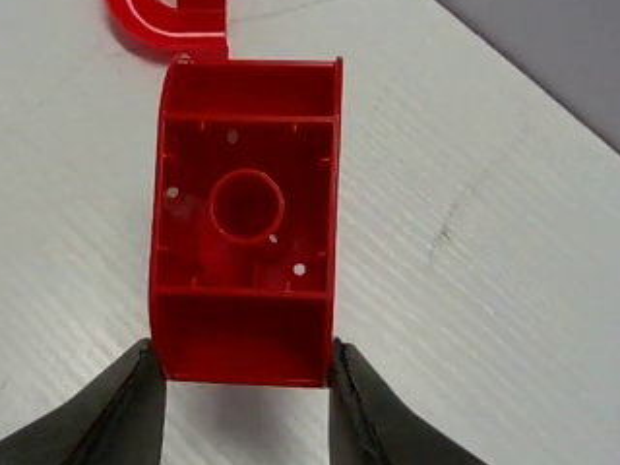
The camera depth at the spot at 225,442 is 20.5 cm.
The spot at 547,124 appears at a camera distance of 26.0 cm.
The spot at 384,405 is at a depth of 11.0 cm.
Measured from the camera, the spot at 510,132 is 25.6 cm away.
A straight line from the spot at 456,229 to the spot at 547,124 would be 5.3 cm long.
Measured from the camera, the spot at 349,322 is 22.3 cm away.
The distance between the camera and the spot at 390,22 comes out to 26.6 cm.
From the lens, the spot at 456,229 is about 24.0 cm away.
